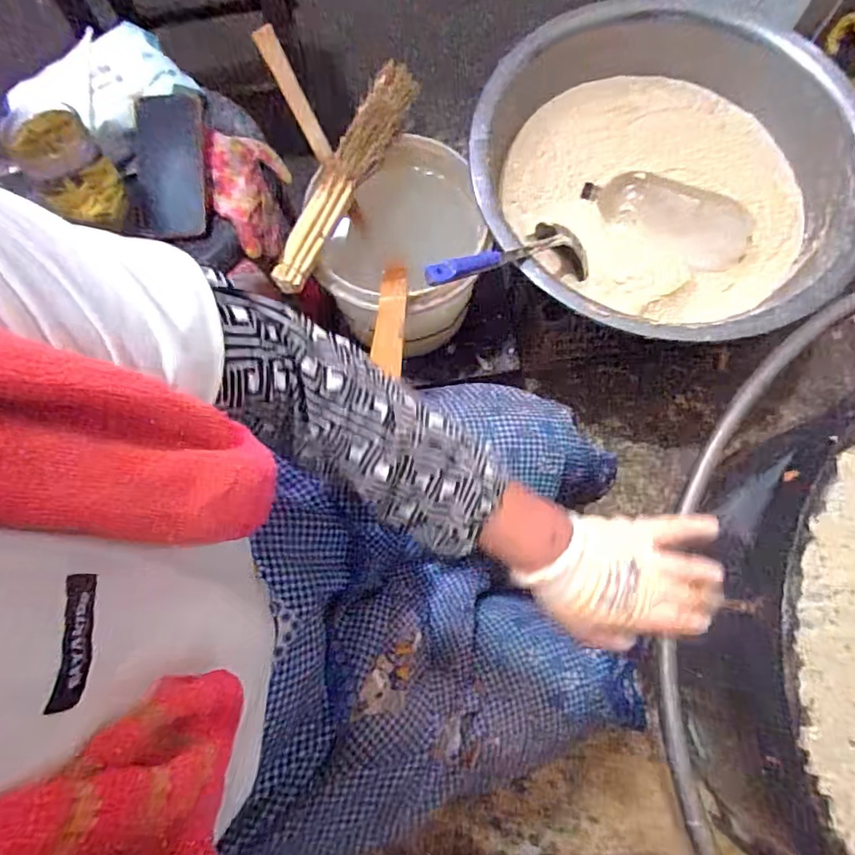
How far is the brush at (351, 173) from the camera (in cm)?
72.7
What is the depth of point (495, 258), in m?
0.660
